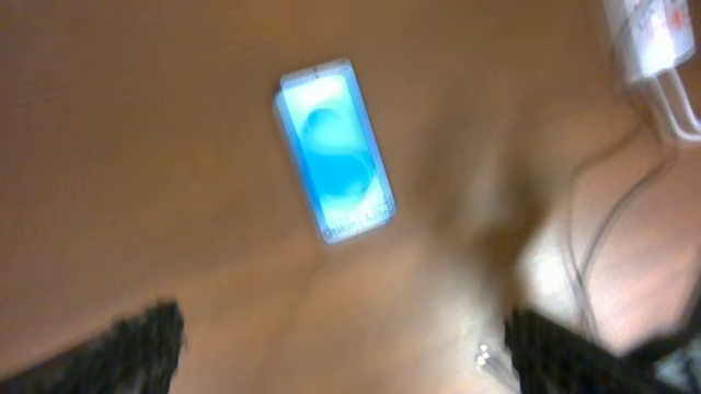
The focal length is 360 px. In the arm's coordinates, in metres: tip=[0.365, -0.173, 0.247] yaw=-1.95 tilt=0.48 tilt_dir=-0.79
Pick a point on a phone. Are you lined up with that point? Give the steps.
Phone: at (320, 104)
Where the gripper would land: (296, 225)
Offset right in the image: about 0.022 m
Offset up in the image: about 0.118 m
Image right, in the arm's axes = (cos(yaw), sin(yaw)) = (cos(-1.95), sin(-1.95)) = (-0.370, -0.929)
Image up, in the arm's axes = (-sin(yaw), cos(yaw)) = (0.929, -0.370)
Move = offset right * image right + offset up * image up = 0.022 * (-0.370, -0.929) + 0.118 * (0.929, -0.370) = (0.101, -0.064) m
New position = tip + move = (0.365, -0.173) + (0.101, -0.064) = (0.466, -0.237) m
Distance to move = sqrt(0.101^2 + (-0.064)^2) = 0.120 m
Lined up (within 0.02 m)? 0.120 >= 0.02, so no
